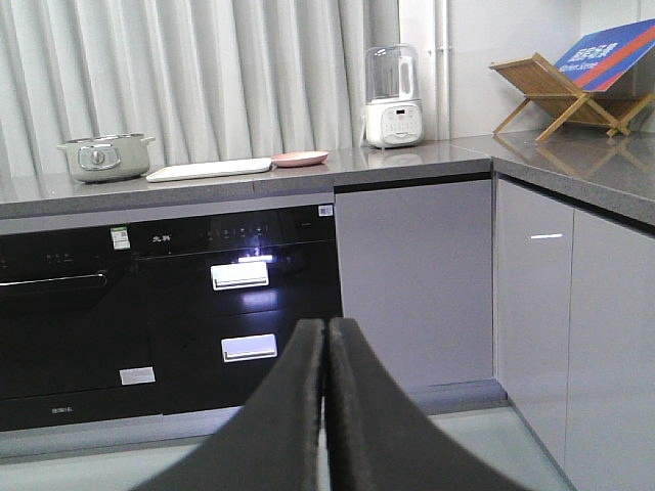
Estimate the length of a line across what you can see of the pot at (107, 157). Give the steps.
Real size ≈ 13.9 cm
Opposite edges: (105, 136), (110, 180)
Apparent size = √((110 - 105)² + (180 - 136)²) = 44 px
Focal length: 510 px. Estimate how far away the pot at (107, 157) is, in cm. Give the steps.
Depth = focal length · real size / apparent size = 510 · 13.9 / 44 = 161.1 cm
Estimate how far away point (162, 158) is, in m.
2.04
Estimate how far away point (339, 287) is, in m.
1.54
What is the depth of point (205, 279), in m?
1.50
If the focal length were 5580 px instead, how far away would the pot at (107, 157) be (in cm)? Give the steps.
Depth = focal length · real size / apparent size = 5580 · 13.9 / 44 = 1762.8 cm
